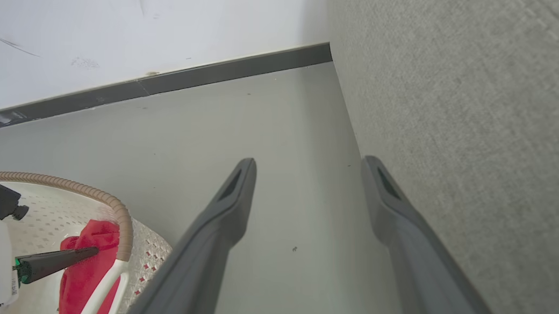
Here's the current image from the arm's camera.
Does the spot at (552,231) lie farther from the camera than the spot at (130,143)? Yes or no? no
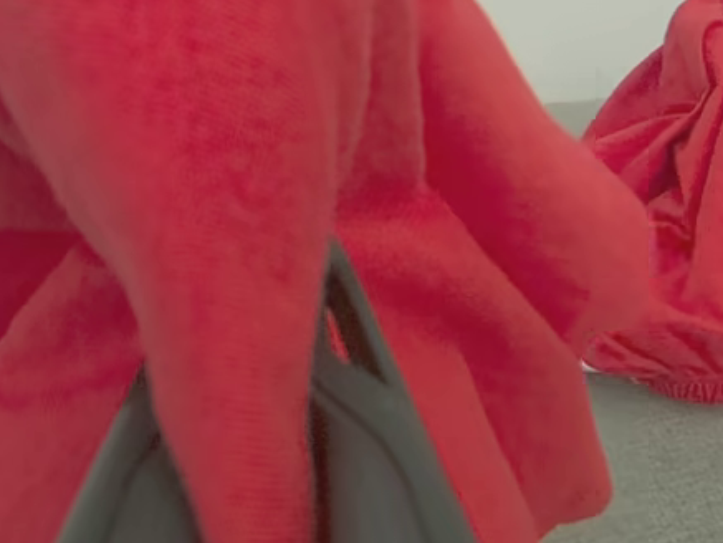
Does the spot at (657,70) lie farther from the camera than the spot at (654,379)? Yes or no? yes
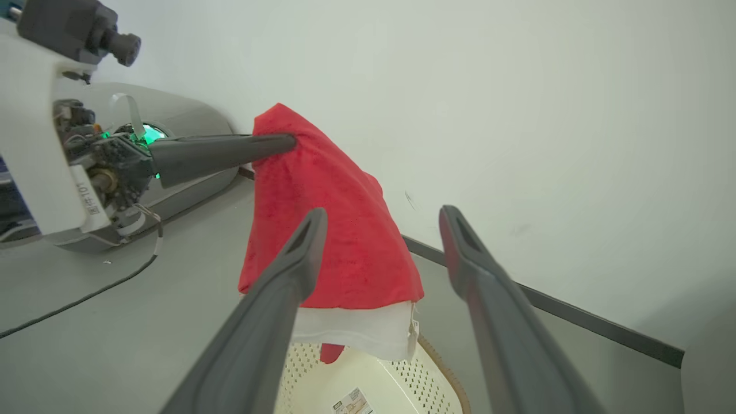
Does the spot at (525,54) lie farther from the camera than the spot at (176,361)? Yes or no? no
